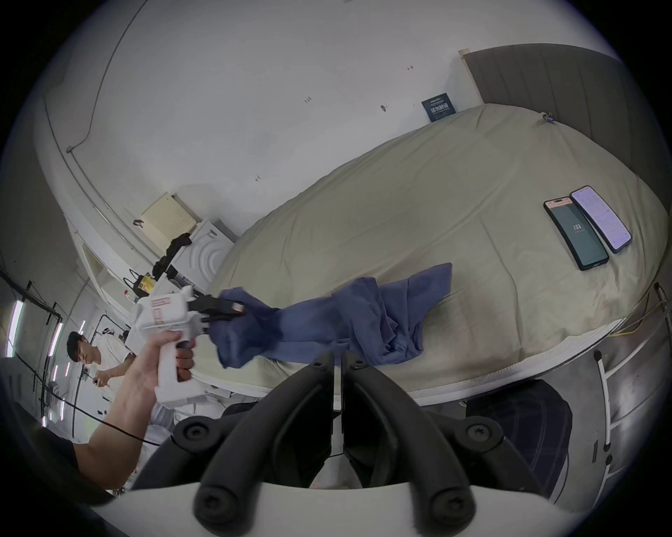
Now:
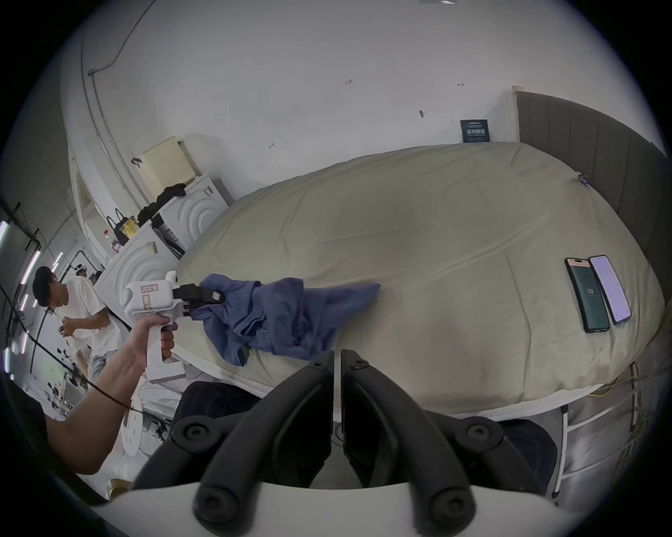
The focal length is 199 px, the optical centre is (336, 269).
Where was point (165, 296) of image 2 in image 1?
moved
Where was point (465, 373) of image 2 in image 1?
[455, 340]
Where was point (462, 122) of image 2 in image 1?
[424, 103]
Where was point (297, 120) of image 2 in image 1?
[273, 148]
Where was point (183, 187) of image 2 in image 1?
[187, 236]
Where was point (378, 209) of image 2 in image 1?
[359, 211]
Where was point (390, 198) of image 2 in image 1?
[369, 198]
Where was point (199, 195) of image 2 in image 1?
[204, 240]
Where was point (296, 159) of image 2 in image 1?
[283, 184]
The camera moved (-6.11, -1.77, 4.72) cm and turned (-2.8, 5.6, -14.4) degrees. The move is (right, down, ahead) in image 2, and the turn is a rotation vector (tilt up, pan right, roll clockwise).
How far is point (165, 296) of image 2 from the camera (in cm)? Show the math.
Same point in image 1: it moved, so can't triangulate
Depth ≈ 28.0 cm
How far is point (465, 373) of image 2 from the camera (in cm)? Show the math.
Same point in image 1: (455, 340)
Lens distortion: too large to triangulate
Depth ≈ 21.0 cm
